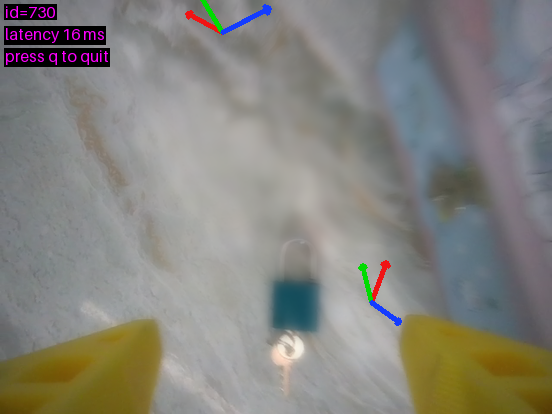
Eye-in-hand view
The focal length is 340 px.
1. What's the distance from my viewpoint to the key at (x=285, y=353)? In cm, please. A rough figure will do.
18 cm.
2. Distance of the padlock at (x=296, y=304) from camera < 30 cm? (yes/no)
Yes.
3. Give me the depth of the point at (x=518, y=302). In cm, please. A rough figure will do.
12 cm.
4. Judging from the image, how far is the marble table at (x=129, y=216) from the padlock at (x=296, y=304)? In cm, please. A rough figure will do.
10 cm.
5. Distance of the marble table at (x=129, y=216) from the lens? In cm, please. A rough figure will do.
19 cm.
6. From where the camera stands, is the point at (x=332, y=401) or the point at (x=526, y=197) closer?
The point at (x=526, y=197).
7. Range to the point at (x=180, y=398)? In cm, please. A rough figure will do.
18 cm.
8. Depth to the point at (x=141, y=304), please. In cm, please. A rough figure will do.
18 cm.
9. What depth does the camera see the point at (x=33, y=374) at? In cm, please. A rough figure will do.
7 cm.
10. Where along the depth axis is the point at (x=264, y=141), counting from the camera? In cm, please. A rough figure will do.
19 cm.
